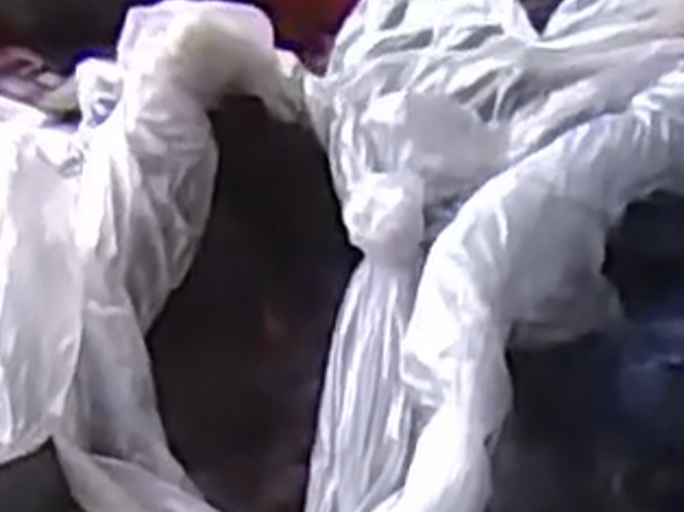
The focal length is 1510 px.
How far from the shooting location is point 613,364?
28.57 inches

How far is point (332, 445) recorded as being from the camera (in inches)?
29.04

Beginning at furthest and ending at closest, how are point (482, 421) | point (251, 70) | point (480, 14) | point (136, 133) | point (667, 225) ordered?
point (480, 14), point (251, 70), point (136, 133), point (667, 225), point (482, 421)

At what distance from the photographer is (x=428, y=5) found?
1247 mm

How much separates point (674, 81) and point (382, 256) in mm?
191

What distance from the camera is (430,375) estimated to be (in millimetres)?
706

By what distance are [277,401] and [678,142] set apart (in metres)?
0.25

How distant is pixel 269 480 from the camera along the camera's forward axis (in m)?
0.76

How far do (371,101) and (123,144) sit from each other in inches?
5.84

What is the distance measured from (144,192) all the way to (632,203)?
0.888 ft

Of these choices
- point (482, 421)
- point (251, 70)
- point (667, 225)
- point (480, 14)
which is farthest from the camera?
point (480, 14)

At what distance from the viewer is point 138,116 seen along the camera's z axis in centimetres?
89.7

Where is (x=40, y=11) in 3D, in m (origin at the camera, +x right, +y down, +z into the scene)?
(-0.308, -0.249, 1.546)

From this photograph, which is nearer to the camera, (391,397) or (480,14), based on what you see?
(391,397)

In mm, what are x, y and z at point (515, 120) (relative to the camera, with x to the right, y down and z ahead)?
(98, -76, 878)

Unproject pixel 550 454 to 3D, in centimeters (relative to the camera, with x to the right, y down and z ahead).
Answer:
(9.6, 9.2, 70.7)

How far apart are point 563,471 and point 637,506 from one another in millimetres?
37

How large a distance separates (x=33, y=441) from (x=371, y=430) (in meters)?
0.16

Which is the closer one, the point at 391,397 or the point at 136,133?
the point at 391,397

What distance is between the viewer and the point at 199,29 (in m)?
0.97

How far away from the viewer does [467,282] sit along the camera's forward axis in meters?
0.73

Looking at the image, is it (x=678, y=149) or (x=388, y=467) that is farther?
(x=678, y=149)

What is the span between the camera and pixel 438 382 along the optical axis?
69.7cm
